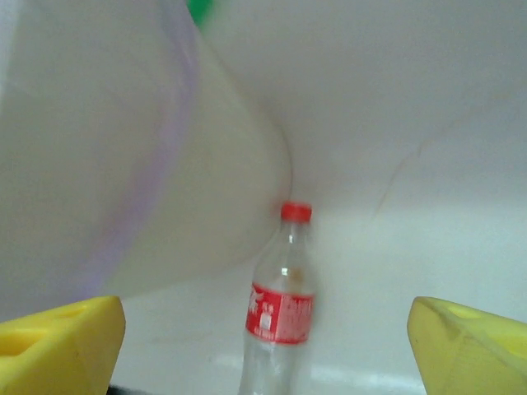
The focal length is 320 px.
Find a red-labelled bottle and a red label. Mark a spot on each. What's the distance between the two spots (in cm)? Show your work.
Red-labelled bottle: pixel (282, 292), depth ≈ 28.8 cm
Red label: pixel (278, 317), depth ≈ 28.5 cm
Difference across the image ≈ 2.1 cm
Depth difference = 28.8 − 28.5 = 0.3 cm
Distance = √(difference across the image² + depth difference²) = √(2.1² + 0.3²) = 2.1 cm
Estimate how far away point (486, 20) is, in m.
0.299
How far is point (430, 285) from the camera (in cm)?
29.2
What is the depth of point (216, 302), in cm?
37.6
